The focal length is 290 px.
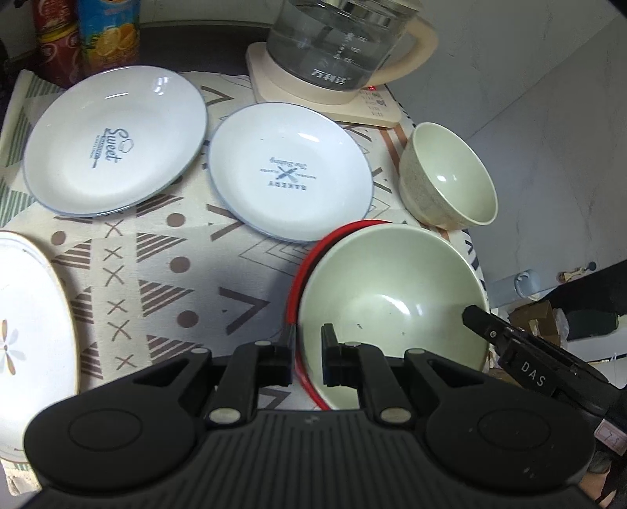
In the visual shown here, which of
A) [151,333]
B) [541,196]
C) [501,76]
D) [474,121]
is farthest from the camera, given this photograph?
[474,121]

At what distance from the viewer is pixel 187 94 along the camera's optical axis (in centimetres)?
25.6

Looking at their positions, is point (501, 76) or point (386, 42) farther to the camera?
point (501, 76)

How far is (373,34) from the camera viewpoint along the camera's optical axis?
23.6 cm

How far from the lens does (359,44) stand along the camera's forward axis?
0.244 m

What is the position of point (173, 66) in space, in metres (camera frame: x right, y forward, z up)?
(-0.181, 0.289, 0.254)

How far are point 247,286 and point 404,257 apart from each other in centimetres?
13.4

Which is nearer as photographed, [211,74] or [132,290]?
[132,290]

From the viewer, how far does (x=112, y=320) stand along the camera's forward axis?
19.7 centimetres

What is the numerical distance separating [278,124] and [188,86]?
4.45 inches

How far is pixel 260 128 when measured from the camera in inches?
11.67

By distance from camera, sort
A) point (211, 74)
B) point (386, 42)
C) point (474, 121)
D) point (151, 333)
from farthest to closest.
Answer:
point (474, 121), point (211, 74), point (386, 42), point (151, 333)

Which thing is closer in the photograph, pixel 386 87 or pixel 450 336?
pixel 450 336

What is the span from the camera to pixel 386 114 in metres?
0.380

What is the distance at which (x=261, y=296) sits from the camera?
25.4cm

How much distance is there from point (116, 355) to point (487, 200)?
1.486 ft

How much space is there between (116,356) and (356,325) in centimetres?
19.6

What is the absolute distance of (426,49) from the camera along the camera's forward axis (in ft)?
0.974

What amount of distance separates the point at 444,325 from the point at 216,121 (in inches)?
12.18

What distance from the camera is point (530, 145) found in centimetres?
66.3

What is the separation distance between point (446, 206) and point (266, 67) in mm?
274

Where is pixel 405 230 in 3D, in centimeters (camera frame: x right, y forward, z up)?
(6.8, 20.5, 2.1)

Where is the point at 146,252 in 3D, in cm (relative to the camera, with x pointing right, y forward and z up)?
(-14.2, 22.5, 0.7)
